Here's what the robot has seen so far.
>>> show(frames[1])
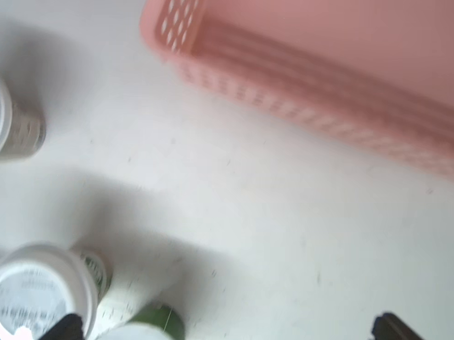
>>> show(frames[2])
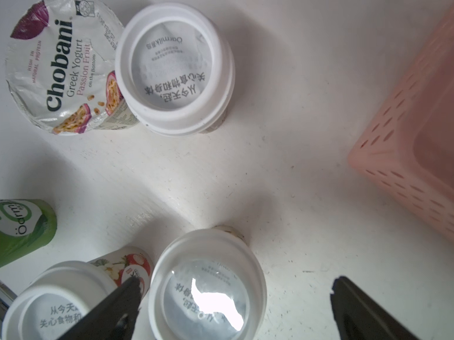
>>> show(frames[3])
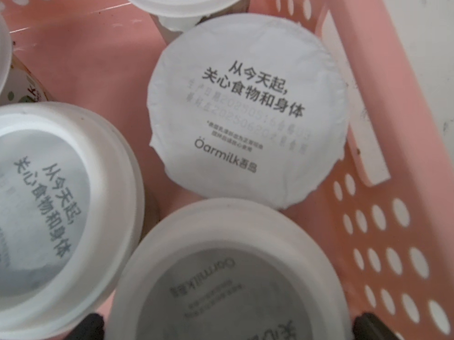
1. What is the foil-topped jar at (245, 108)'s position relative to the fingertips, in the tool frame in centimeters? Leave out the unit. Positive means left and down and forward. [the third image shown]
[-0.6, -5.2, 4.3]
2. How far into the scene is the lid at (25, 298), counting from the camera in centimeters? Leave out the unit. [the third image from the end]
19.0
